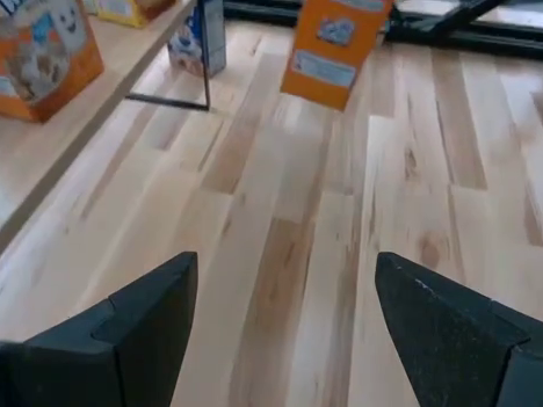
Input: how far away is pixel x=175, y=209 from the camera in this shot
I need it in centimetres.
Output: 37.7
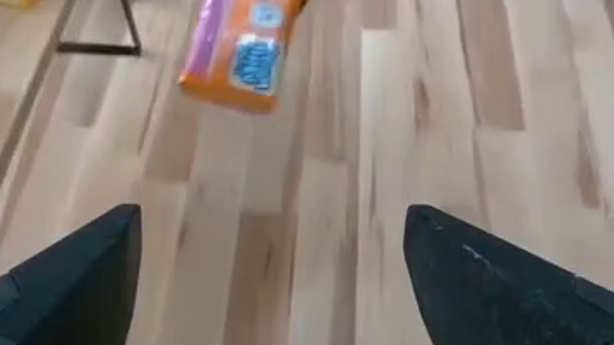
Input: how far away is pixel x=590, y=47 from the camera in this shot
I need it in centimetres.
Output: 52.2
